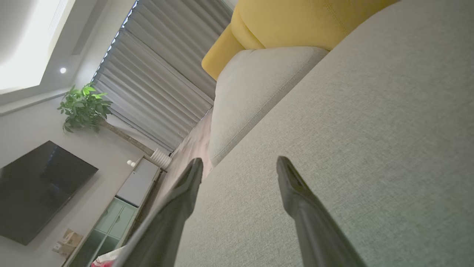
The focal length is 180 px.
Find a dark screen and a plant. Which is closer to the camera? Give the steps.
Dark screen: pixel (37, 189), depth ≈ 187.9 cm
Plant: pixel (85, 108), depth ≈ 274.1 cm
Compare the depths: 187.9 < 274.1
Answer: dark screen
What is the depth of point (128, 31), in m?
3.08
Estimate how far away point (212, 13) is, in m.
3.04
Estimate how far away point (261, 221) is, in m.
0.22
